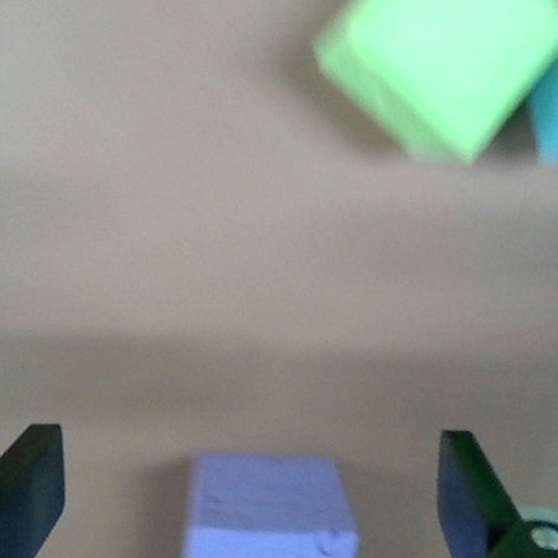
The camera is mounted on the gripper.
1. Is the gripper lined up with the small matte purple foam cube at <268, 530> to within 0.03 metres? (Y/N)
N.
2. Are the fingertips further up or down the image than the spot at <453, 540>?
Up.
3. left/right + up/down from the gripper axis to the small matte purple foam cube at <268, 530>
Right by 0.1 inches, then down by 2.0 inches.
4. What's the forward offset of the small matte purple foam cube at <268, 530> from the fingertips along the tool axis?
2.1 inches.
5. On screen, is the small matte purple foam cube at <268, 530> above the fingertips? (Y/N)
N.
